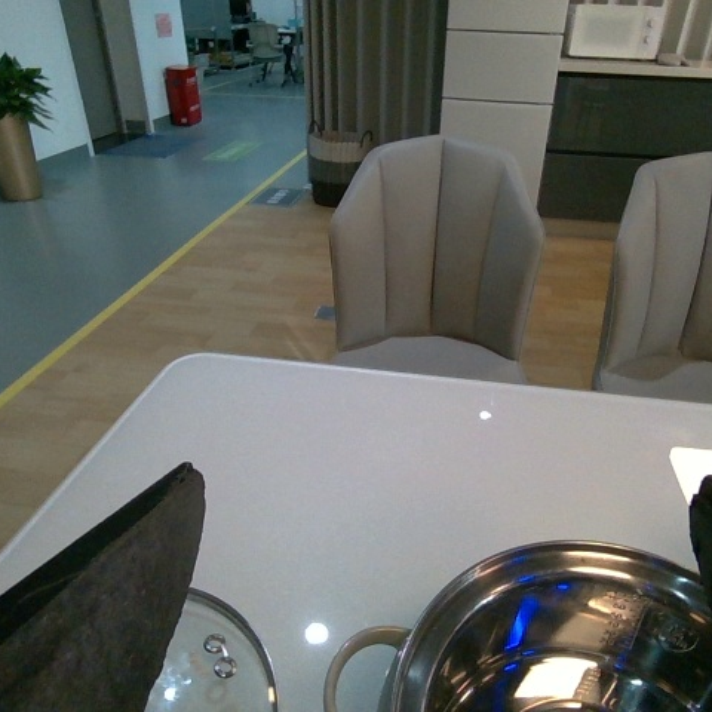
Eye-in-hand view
What lateral offset do the fingertips have to make up to be aligned with the pot @ (570, 554)?
10.4 cm to the right
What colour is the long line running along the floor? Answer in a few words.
It is yellow.
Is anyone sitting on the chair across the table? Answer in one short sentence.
No, the chair is empty.
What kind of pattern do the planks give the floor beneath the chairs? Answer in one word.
Woodgrain
